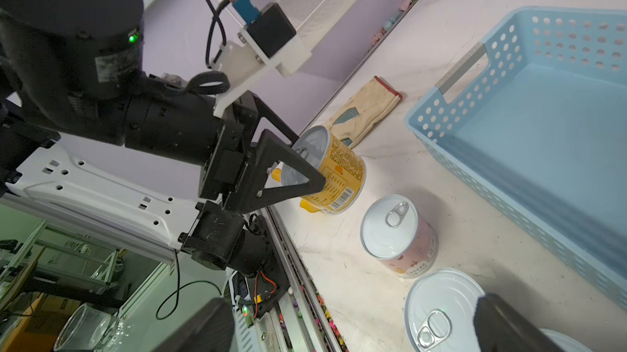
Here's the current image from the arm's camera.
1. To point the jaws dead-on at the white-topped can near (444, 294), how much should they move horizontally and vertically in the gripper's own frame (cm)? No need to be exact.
right by 8 / down by 12
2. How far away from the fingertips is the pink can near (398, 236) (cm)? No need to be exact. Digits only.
20
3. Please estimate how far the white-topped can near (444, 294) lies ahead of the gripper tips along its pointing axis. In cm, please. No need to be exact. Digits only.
10
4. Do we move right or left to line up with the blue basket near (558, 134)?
right
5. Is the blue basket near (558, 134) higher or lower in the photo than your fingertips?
higher
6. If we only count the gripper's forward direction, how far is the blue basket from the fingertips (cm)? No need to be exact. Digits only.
23
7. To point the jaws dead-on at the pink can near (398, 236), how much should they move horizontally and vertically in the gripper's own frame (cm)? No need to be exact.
right by 5 / down by 11
